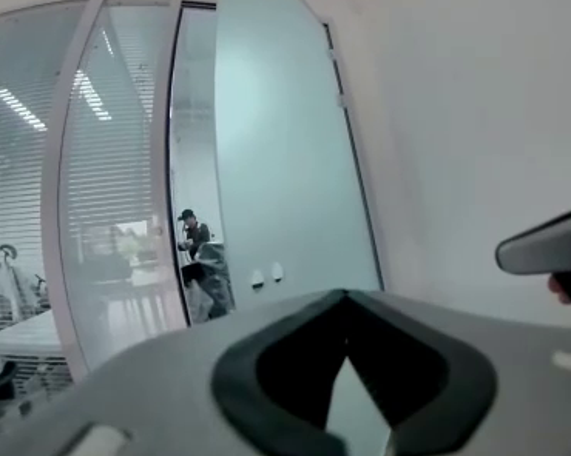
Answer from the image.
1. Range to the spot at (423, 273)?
107.7 centimeters
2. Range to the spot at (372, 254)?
104.7 centimeters
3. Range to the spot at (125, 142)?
76.4 centimeters
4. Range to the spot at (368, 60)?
107.8 centimeters
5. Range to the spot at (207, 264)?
86.9 centimeters
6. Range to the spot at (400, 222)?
109.0 centimeters
